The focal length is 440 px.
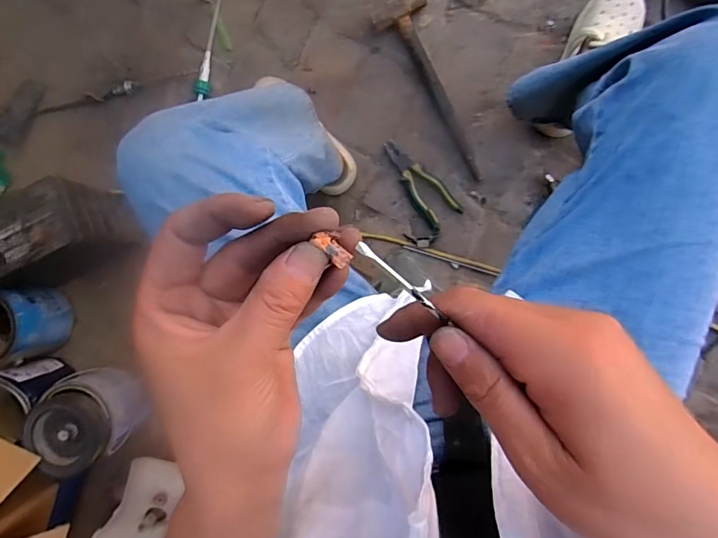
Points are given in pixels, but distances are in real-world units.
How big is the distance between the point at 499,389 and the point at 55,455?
0.90m

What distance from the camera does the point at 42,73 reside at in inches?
35.81

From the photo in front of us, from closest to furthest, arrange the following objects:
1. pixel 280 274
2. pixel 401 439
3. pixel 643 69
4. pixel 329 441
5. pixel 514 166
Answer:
pixel 280 274 → pixel 401 439 → pixel 329 441 → pixel 643 69 → pixel 514 166

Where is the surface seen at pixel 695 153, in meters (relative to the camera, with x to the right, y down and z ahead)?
(0.270, -0.093, 0.388)

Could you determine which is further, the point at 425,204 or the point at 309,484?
the point at 425,204

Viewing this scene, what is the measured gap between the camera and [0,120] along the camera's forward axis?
3.001 ft

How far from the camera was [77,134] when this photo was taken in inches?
35.94

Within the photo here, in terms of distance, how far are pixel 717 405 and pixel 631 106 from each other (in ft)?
2.29

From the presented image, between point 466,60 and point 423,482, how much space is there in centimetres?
81.1

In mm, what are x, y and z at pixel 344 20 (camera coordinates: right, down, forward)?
(-31, -476, 867)

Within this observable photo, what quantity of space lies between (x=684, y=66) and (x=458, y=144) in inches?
18.81

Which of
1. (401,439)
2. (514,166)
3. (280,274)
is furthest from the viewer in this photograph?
(514,166)

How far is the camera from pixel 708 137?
0.38m

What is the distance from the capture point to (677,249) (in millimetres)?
392

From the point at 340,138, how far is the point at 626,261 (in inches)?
23.64

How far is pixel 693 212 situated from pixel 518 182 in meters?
0.49

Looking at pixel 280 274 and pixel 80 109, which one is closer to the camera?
pixel 280 274

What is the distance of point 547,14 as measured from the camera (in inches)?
33.56

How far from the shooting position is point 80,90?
0.90 metres

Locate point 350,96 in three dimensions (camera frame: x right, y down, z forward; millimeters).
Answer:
(-21, -335, 881)

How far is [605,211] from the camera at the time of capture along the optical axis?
425 millimetres

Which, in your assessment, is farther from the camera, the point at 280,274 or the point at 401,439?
the point at 401,439

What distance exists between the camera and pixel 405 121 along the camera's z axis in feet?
2.88
